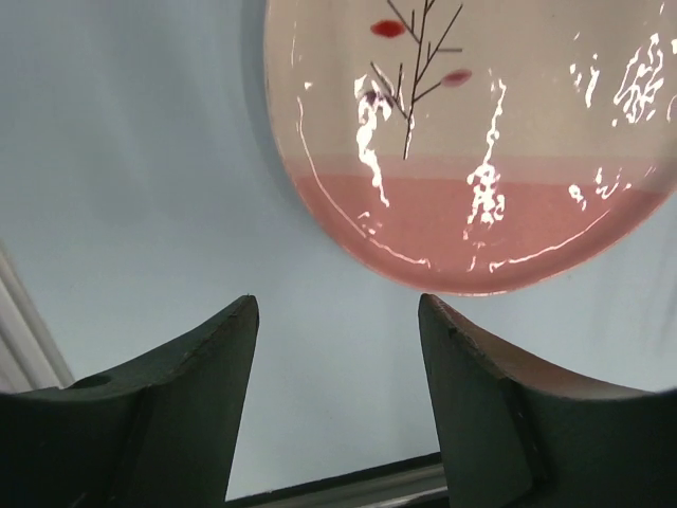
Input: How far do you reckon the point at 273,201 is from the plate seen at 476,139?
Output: 9.9 centimetres
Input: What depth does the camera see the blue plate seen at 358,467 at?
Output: I'd need a view that shows the blue plate, and this one doesn't.
